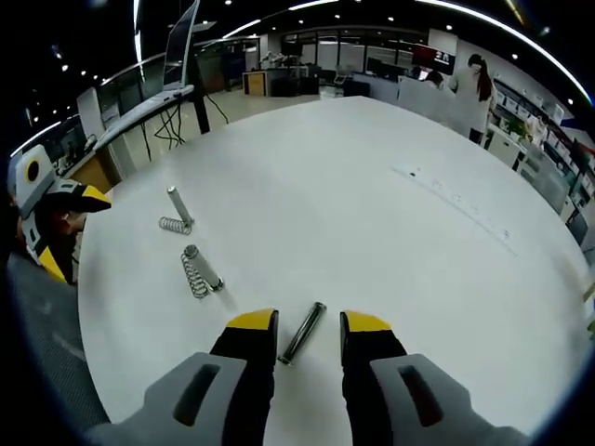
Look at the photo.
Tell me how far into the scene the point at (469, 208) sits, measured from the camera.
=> 25.2 cm
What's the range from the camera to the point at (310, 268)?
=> 18.8 cm
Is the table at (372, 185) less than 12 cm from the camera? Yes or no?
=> no
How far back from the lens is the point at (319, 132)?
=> 41.7 cm
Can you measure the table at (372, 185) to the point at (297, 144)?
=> 17.9 cm
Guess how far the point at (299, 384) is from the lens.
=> 11.6 cm
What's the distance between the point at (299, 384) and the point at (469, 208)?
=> 35.4 cm
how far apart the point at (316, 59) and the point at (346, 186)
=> 603.5 cm
